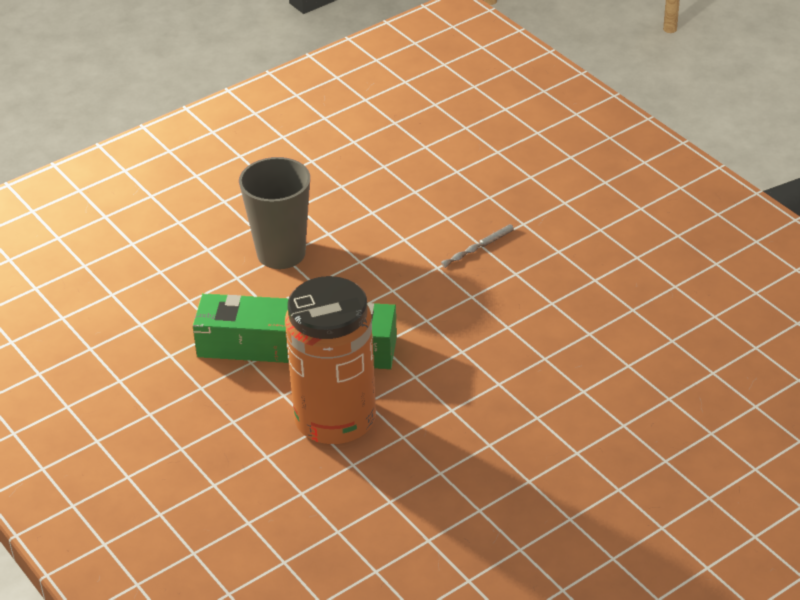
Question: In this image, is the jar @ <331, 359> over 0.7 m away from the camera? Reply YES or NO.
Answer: YES

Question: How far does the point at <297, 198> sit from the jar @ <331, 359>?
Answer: Best guess: 0.25 m.

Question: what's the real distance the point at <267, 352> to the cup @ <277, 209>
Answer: Around 0.15 m.

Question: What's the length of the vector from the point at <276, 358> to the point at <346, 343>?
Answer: About 0.18 m.

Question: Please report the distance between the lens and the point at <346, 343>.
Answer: 1.58 m from the camera.

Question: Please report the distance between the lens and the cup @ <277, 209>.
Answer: Roughly 1.78 m.

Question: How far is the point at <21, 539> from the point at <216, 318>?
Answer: Roughly 0.29 m.

